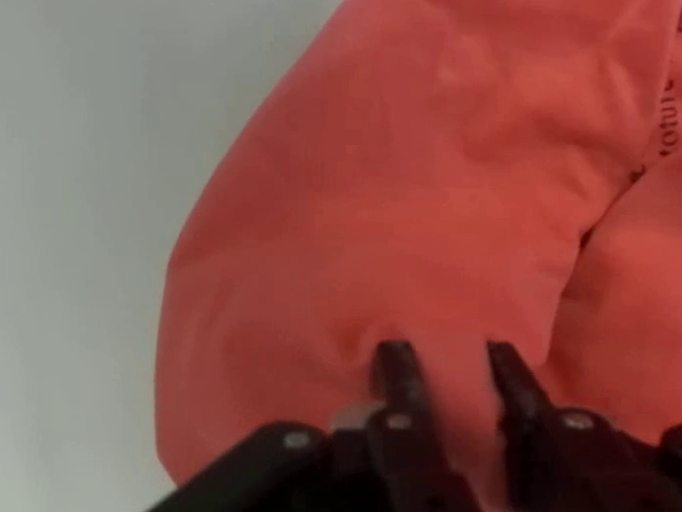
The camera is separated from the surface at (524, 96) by 19.6 cm.
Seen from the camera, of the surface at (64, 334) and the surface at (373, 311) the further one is the surface at (64, 334).
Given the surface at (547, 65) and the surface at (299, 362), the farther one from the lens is the surface at (547, 65).
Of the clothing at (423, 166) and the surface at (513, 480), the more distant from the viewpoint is the clothing at (423, 166).
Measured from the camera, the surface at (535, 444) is 13.1 cm away.
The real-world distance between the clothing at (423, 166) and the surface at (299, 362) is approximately 6.1 cm.
